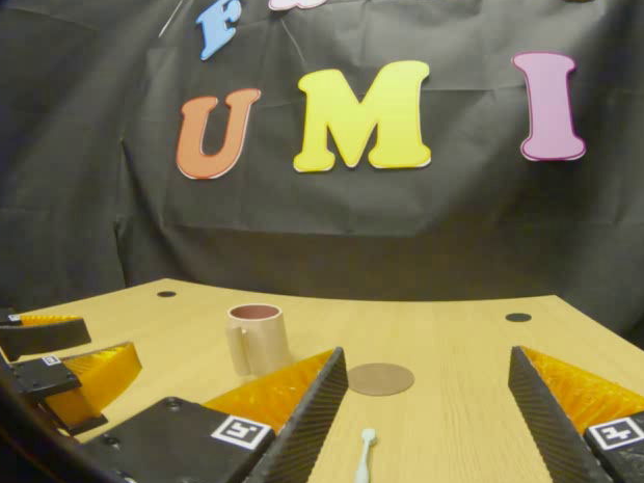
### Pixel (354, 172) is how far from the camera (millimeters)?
~811 mm

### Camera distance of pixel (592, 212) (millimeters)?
~569 mm

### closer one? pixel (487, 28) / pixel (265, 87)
Pixel (487, 28)

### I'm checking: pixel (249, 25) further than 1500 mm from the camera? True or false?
False

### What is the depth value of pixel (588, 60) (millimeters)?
~490 mm

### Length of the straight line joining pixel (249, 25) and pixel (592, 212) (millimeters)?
~1258 mm

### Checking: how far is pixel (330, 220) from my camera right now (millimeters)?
~846 mm

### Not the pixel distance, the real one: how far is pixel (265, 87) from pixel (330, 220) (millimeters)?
~508 mm

